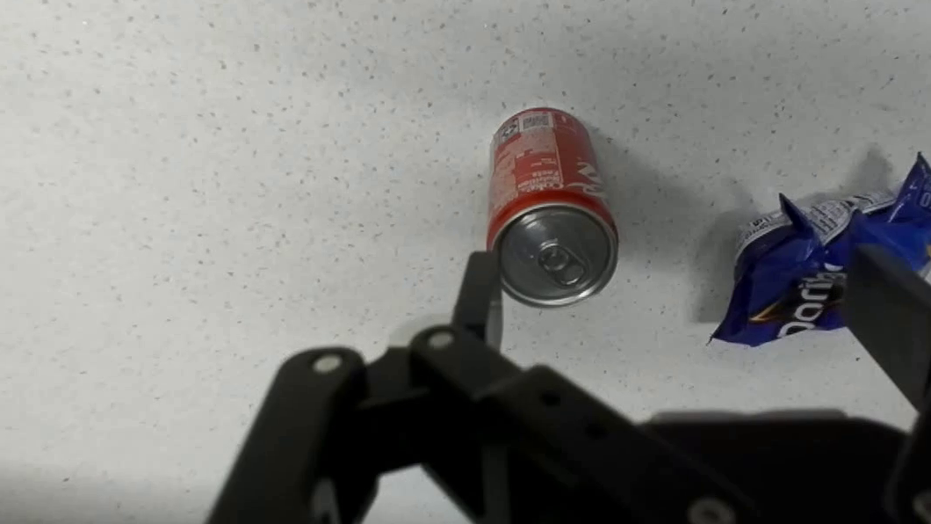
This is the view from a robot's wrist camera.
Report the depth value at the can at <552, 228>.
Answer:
Somewhere near 263mm.
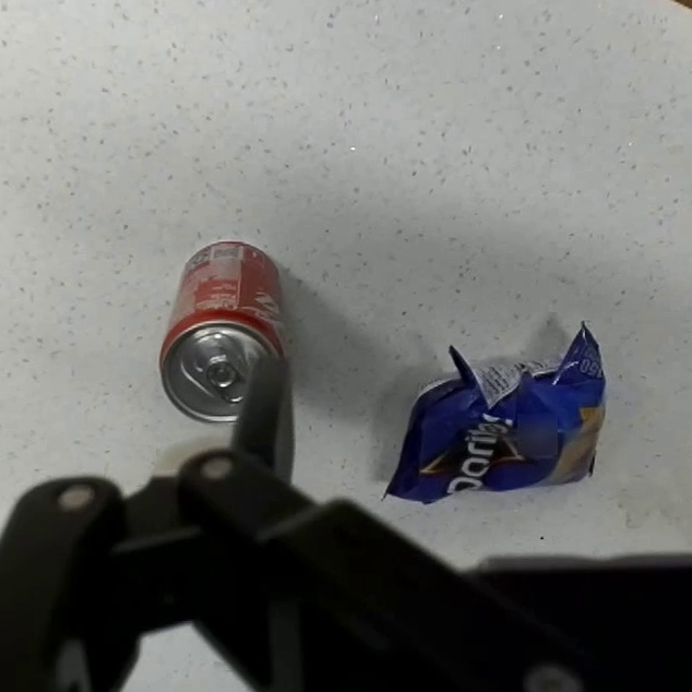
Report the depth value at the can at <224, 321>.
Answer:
Somewhere near 350mm.
